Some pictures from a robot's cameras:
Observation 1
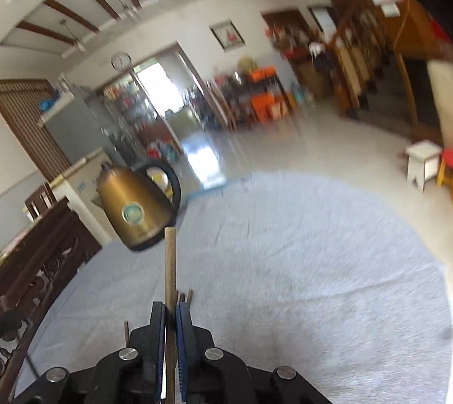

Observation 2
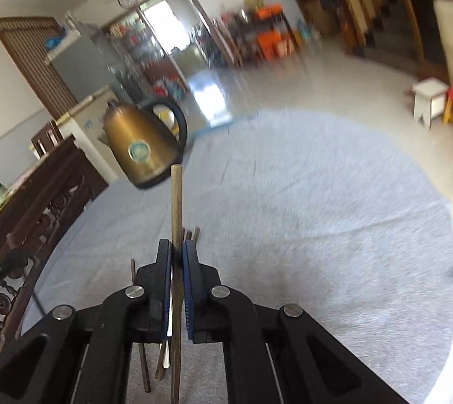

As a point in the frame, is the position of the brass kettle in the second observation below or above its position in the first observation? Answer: above
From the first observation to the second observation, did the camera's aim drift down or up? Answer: down
